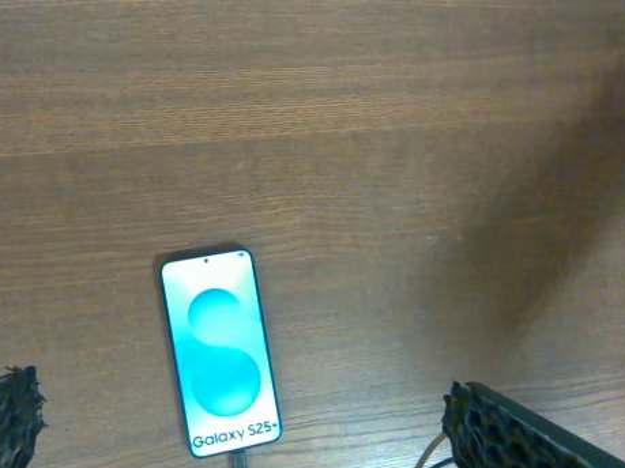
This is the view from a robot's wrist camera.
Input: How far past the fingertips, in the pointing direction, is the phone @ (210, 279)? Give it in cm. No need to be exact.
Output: Projected onto the approach axis, the distance from the fingertips to the phone @ (210, 279) comes to 23 cm.
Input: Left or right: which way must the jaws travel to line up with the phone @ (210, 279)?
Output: To reach the phone @ (210, 279), the hand has to go left.
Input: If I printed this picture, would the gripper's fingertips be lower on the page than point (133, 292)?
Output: Yes.
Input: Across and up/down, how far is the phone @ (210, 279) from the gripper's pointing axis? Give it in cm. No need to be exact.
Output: In the gripper's own frame, pointing the fingers straight at the phone @ (210, 279) calls for a shift of 3 cm left and 11 cm down.
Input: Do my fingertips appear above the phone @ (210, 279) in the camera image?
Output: No.
